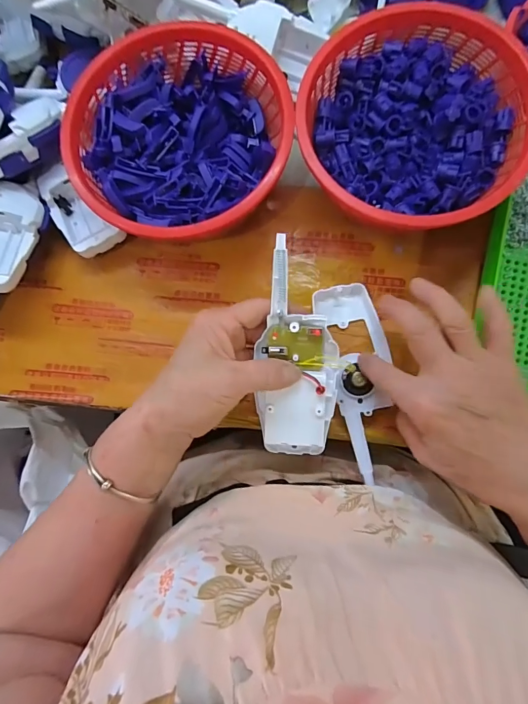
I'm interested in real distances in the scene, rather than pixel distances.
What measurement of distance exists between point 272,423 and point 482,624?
0.168 meters

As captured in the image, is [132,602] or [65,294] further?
[65,294]

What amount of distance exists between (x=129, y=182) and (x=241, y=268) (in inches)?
4.69

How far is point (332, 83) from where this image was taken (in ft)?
1.085

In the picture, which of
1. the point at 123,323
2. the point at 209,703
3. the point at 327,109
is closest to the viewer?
the point at 209,703

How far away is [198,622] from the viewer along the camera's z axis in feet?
0.614

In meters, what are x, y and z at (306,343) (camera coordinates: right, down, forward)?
(0.033, -0.007, 0.298)

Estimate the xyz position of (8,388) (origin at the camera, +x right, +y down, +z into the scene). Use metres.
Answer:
(-0.239, 0.034, 0.364)

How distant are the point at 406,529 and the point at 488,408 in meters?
0.098

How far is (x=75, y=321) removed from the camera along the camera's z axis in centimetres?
37.3

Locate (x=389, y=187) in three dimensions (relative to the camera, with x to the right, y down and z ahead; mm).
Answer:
(106, -138, 325)

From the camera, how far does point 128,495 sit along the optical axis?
27.4cm

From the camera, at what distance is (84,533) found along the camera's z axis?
26.9 centimetres

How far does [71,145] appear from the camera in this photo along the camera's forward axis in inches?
12.38

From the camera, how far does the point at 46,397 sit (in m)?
0.357

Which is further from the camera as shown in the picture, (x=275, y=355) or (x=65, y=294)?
(x=65, y=294)

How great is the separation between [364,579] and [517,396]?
15.5 centimetres

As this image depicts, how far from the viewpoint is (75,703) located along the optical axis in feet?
0.593

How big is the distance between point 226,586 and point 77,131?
1.163 ft

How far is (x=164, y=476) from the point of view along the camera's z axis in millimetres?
287

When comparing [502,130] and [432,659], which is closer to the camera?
[432,659]

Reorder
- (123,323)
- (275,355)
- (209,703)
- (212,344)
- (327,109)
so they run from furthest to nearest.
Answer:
(123,323) > (327,109) > (275,355) > (212,344) > (209,703)

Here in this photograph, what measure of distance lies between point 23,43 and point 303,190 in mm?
339
